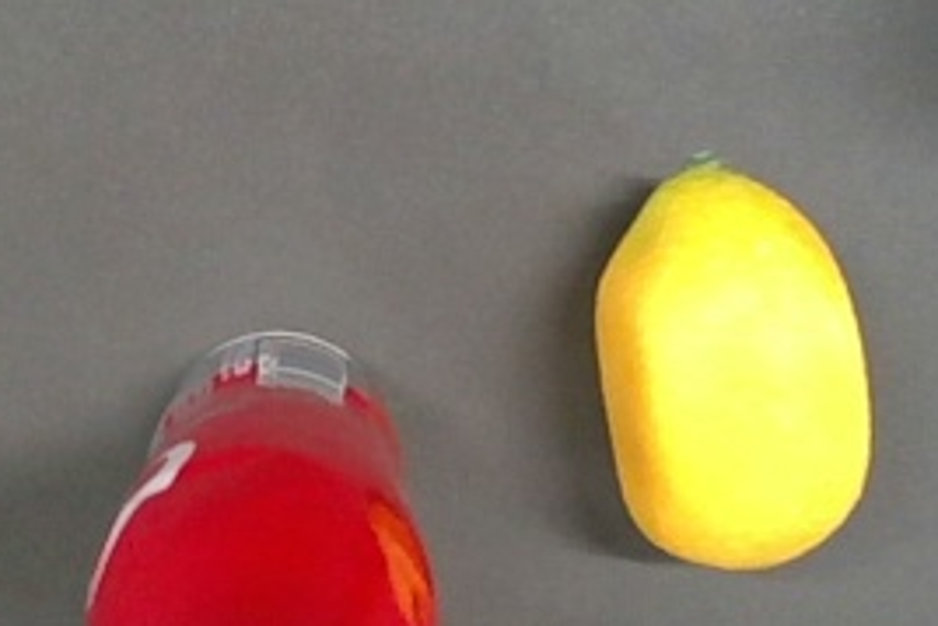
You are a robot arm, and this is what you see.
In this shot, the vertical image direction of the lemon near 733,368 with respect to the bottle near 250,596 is up.
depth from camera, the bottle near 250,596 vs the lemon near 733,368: closer
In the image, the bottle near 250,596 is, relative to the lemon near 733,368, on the left.
